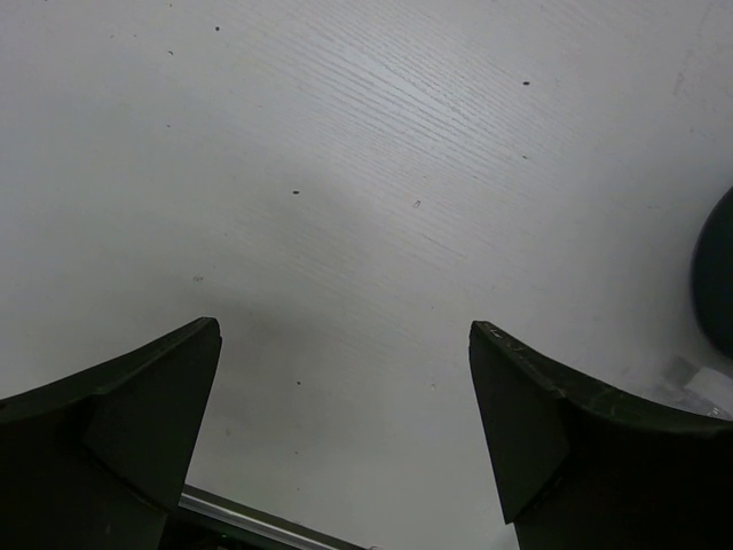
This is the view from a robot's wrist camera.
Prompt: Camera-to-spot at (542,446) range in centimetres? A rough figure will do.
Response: Somewhere near 9 centimeters.

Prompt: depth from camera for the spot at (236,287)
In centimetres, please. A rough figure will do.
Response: About 28 centimeters.

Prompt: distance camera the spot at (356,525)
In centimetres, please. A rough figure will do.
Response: 32 centimeters from the camera.

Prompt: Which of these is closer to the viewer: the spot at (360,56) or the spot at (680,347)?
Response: The spot at (360,56) sits closer.

